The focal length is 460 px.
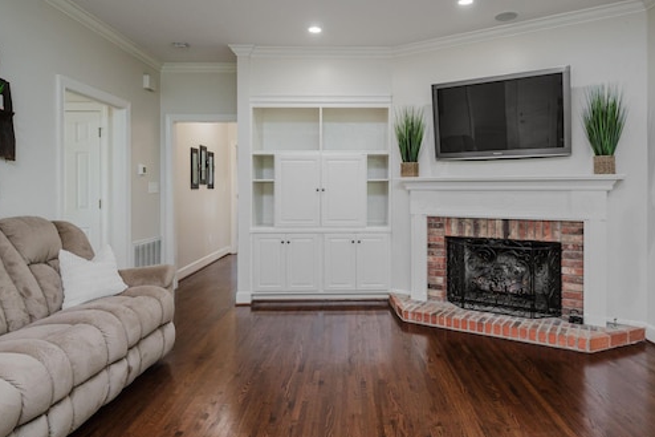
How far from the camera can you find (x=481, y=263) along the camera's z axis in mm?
4209

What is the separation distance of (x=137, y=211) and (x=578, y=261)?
440 cm

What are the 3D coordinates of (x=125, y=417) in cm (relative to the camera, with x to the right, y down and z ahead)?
(-104, 103, 246)

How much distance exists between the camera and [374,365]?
3.06 m

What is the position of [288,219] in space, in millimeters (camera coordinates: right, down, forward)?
(-404, 14, 4893)

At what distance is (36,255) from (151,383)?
1077 mm

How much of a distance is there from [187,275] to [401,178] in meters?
3.57

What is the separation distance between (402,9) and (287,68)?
5.01 ft

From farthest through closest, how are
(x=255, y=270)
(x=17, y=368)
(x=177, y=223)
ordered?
(x=177, y=223), (x=255, y=270), (x=17, y=368)

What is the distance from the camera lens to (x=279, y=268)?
4.90 m

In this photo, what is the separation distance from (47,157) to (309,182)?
2.28 metres

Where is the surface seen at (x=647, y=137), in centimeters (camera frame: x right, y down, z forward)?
(252, -64, 339)

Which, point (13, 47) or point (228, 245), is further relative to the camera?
point (228, 245)

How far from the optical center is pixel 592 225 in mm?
3545

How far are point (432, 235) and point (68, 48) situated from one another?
3525 mm

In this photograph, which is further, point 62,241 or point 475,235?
point 475,235

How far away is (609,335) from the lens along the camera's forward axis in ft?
10.7

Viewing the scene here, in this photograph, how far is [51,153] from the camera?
12.0 ft

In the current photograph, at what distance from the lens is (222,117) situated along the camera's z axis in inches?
219

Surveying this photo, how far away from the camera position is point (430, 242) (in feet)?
14.5

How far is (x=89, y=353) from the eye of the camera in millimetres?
2282

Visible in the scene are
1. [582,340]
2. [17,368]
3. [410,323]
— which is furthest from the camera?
[410,323]

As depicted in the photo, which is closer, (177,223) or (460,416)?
(460,416)
